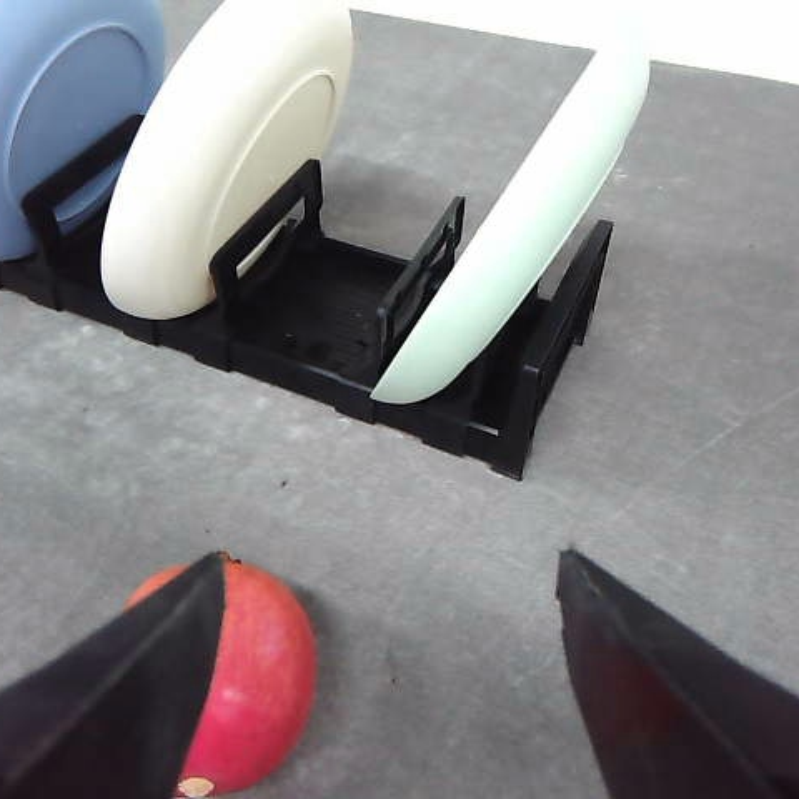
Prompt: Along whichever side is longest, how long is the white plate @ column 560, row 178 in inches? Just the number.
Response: 6.2

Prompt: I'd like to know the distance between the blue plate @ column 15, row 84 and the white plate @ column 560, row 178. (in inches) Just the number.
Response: 10.4

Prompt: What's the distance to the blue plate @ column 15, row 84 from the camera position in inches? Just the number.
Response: 14.0

